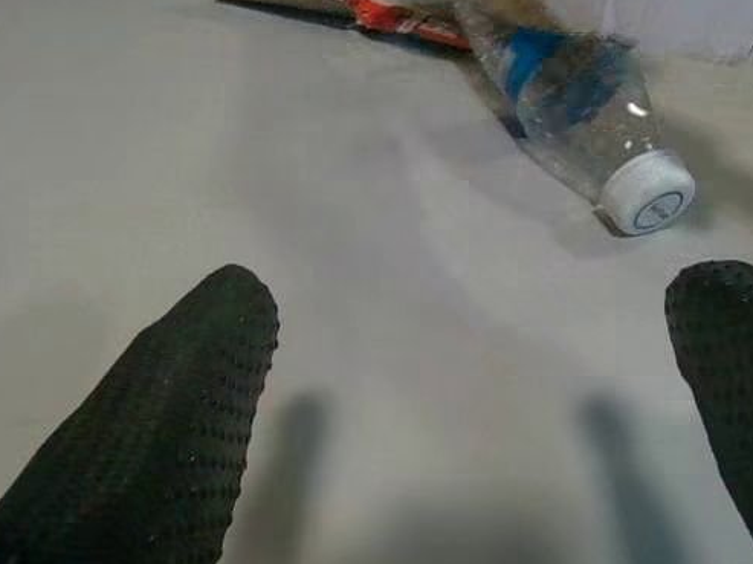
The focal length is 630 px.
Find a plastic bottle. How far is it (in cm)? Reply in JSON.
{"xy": [575, 86], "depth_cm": 22.9}
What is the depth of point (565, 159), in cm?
23.8
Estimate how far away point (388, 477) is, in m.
0.153
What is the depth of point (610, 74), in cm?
22.5
